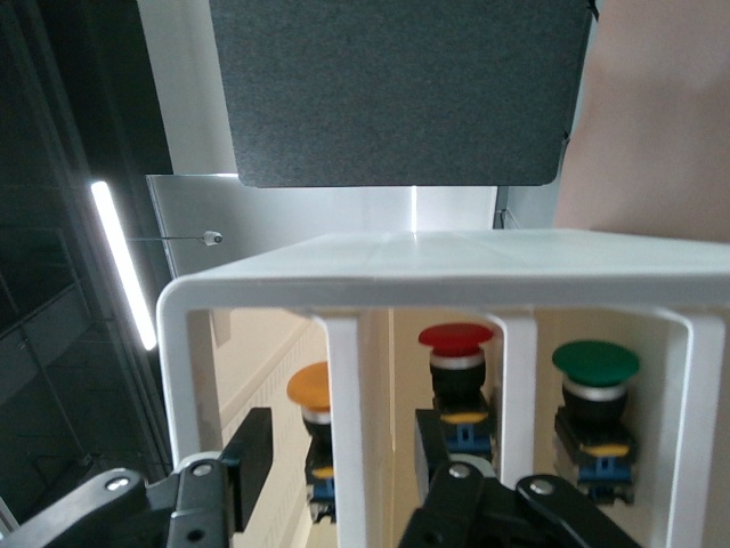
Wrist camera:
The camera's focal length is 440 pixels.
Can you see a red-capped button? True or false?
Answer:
True.
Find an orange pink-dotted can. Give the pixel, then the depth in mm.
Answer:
I can't spot any orange pink-dotted can.
